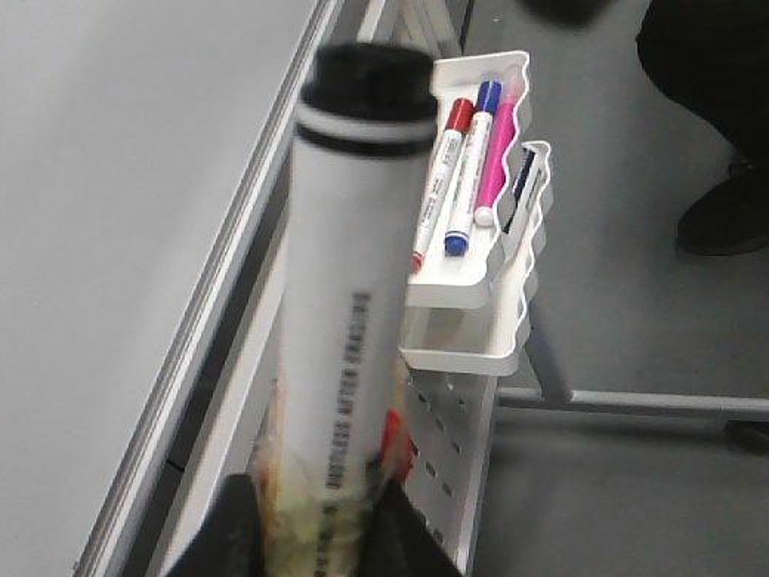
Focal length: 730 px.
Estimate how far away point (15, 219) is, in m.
0.237
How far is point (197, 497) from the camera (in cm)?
31.6
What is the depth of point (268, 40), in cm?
37.1
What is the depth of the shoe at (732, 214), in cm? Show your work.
Physical span: about 12.1 cm
Edge pixels: (732, 176), (732, 253)
Span in pixels = 253 - 176 = 77 px
Depth = focal length * physical span / span in pixels = 730 * 12.1 / 77 = 114.7 cm
